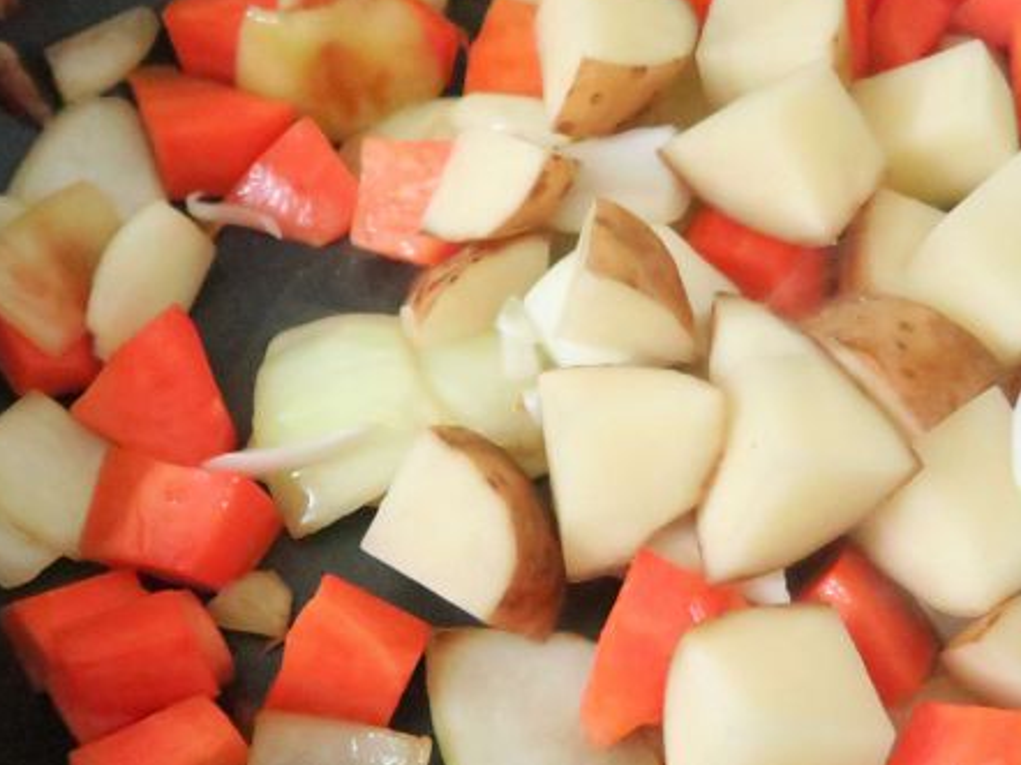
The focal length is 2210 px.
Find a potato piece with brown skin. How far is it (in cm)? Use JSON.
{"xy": [472, 532], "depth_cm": 30.1}
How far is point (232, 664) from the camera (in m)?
0.314
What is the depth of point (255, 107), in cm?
35.0
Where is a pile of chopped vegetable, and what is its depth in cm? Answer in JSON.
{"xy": [714, 428], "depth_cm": 30.7}
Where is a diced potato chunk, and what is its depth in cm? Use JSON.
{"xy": [772, 733], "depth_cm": 28.0}
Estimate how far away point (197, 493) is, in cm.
31.2
